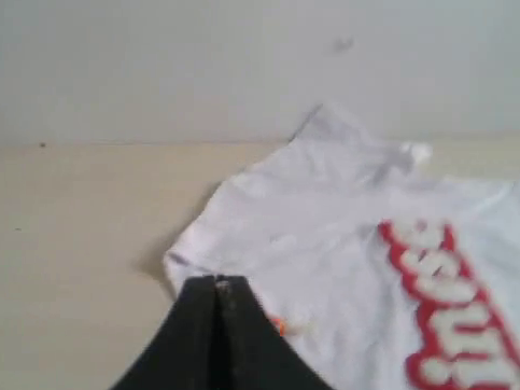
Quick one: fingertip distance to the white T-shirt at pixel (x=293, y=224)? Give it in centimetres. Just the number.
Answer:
41.6
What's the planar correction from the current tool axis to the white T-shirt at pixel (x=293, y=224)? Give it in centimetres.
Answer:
right by 8.2, down by 16.0
